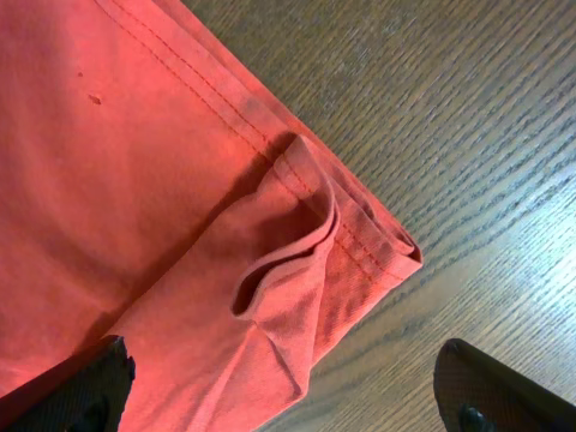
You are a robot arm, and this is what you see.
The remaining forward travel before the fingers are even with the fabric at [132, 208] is 0.076 metres.
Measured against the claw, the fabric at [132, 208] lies left.
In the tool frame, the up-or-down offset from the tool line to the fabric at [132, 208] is 0.006 metres up.
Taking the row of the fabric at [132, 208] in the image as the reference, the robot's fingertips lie below it.
